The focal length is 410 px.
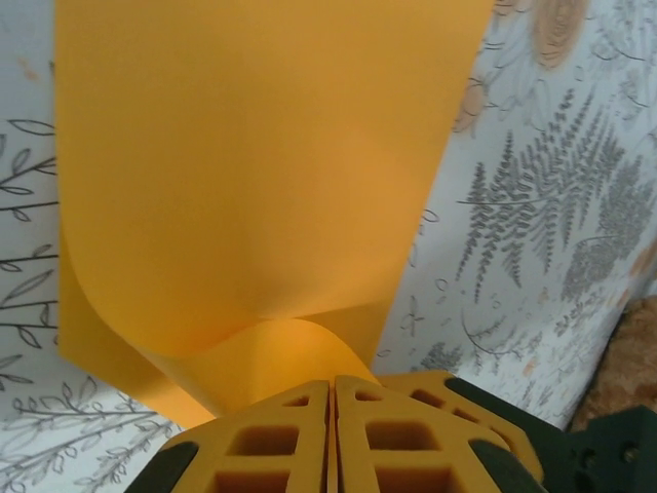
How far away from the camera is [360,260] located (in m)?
0.125

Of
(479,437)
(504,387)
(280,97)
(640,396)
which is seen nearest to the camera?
(479,437)

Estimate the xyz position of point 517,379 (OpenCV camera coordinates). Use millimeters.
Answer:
(132, 90, 273)

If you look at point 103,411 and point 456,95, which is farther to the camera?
point 456,95

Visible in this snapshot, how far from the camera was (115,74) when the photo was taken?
6.7cm

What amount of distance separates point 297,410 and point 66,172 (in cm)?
5.8

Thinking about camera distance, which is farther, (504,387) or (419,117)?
(504,387)

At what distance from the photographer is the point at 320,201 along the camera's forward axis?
0.348 ft

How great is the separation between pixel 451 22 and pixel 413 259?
0.074 metres

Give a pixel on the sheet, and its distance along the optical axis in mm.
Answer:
(257, 175), 92 mm

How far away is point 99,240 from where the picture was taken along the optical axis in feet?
0.250

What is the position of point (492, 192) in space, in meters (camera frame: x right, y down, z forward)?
(0.066, -0.021, 0.159)

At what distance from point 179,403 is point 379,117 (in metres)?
0.090

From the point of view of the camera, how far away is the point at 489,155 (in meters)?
0.148

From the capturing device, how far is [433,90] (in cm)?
11.7

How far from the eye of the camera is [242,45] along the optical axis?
78mm

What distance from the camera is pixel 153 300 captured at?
8.7 cm

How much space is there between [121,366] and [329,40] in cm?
8.6
